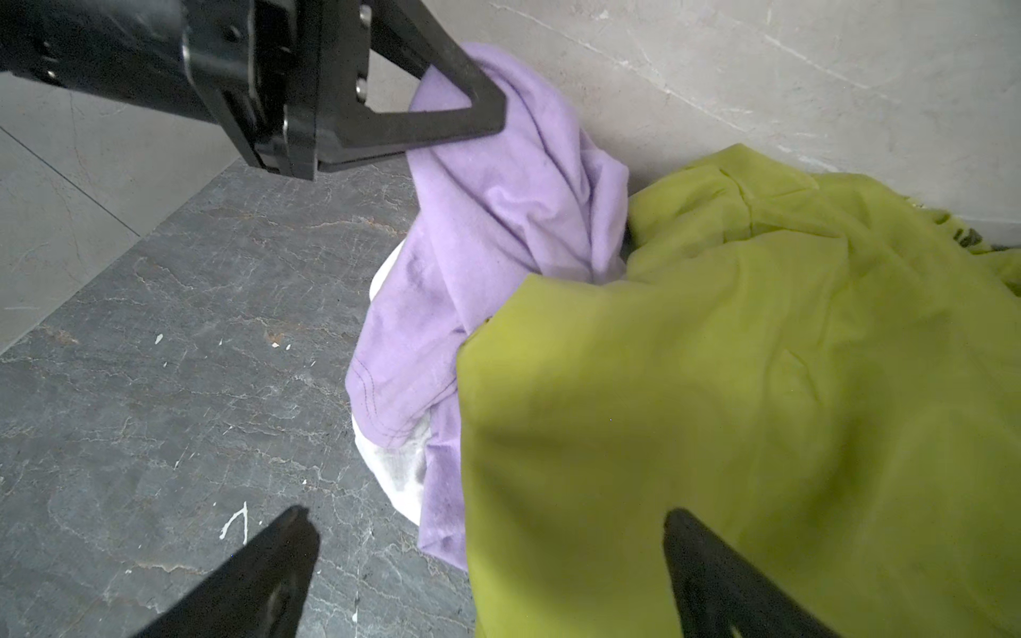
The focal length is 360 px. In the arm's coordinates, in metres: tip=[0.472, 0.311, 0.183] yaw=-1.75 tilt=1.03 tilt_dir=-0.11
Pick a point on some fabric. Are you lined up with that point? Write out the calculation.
Fabric: pixel (522, 195)
Going straight down, the gripper lands at: (510, 545)
Gap right in the image ≈ 0.016 m
Gap up in the image ≈ 0.118 m
Image right, in the arm's axes = (cos(yaw), sin(yaw)) = (cos(-1.75), sin(-1.75)) = (-0.178, -0.984)
Image up, in the arm's axes = (-sin(yaw), cos(yaw)) = (0.984, -0.178)
Move = gap right * image right + gap up * image up = 0.016 * (-0.178, -0.984) + 0.118 * (0.984, -0.178) = (0.113, -0.037) m
New position = tip + move = (0.472, 0.311) + (0.113, -0.037) = (0.585, 0.274) m
Distance to move = sqrt(0.113^2 + (-0.037)^2) = 0.119 m
Lined up (within 0.02 m)? 0.119 >= 0.02, so no
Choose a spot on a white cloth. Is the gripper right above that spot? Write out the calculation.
White cloth: pixel (395, 463)
Going straight down, the gripper lands at: (510, 545)
Gap right in the image ≈ -0.069 m
Gap up in the image ≈ 0.041 m
Image right, in the arm's axes = (cos(yaw), sin(yaw)) = (cos(-1.75), sin(-1.75)) = (-0.178, -0.984)
Image up, in the arm's axes = (-sin(yaw), cos(yaw)) = (0.984, -0.178)
Move = gap right * image right + gap up * image up = -0.069 * (-0.178, -0.984) + 0.041 * (0.984, -0.178) = (0.053, 0.061) m
New position = tip + move = (0.472, 0.311) + (0.053, 0.061) = (0.525, 0.372) m
Distance to move = sqrt(0.053^2 + 0.061^2) = 0.081 m
Lined up (within 0.02 m)? 0.081 >= 0.02, so no
